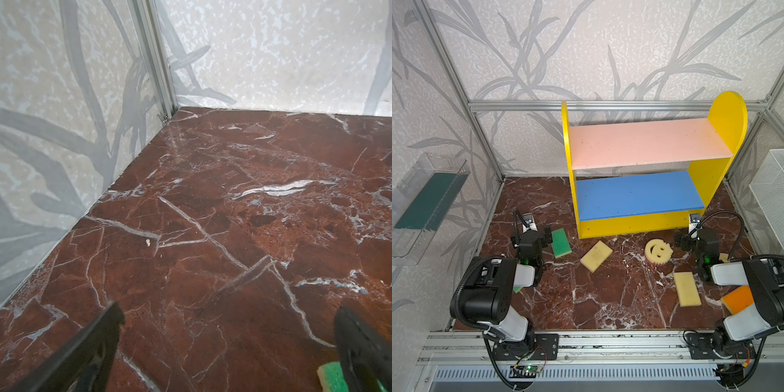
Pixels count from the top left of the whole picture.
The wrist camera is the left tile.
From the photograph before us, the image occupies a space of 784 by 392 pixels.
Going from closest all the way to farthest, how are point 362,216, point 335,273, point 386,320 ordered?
1. point 386,320
2. point 335,273
3. point 362,216

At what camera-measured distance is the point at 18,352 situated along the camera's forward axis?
0.19 meters

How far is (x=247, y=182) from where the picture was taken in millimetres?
271

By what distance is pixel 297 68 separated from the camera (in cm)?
35.8

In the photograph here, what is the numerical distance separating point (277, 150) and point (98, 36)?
0.30m

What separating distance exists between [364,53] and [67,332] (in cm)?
49.2

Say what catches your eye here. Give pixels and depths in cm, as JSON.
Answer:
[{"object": "marble floor", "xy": [219, 203], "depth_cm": 25.7}]

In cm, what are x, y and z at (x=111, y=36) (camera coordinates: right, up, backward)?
(-12.8, 23.4, -36.6)

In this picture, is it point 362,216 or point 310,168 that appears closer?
point 362,216

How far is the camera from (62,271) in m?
0.24

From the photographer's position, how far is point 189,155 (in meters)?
0.34

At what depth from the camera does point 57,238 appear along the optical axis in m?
0.33

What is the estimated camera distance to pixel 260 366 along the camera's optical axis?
14.7cm

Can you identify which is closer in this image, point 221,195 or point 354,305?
point 354,305

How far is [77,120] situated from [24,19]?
0.352 feet

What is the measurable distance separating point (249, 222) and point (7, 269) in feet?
0.93

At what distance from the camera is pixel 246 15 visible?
0.34 m

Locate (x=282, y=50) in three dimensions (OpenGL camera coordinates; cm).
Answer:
(14.6, 22.9, -35.2)
